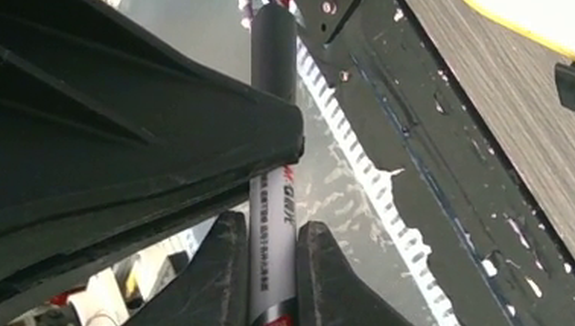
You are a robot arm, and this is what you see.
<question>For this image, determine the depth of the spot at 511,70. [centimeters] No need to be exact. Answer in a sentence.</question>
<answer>Along the camera's viewing axis, the spot at 511,70 is 38 cm out.</answer>
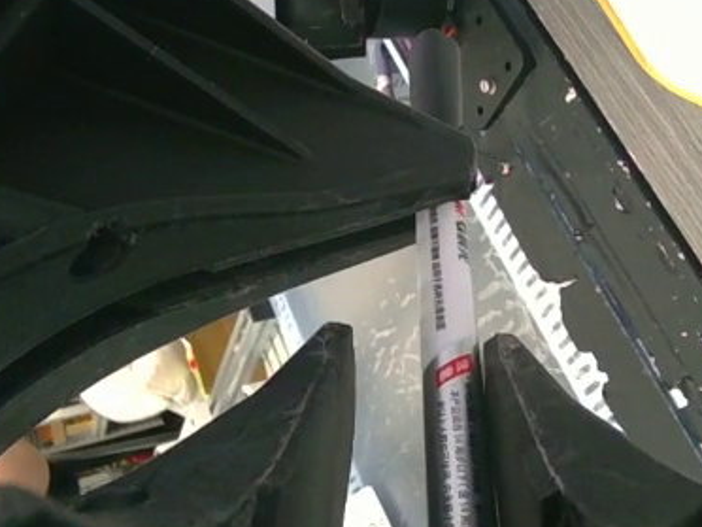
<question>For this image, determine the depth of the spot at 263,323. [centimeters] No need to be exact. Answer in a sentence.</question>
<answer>Along the camera's viewing axis, the spot at 263,323 is 92 cm out.</answer>
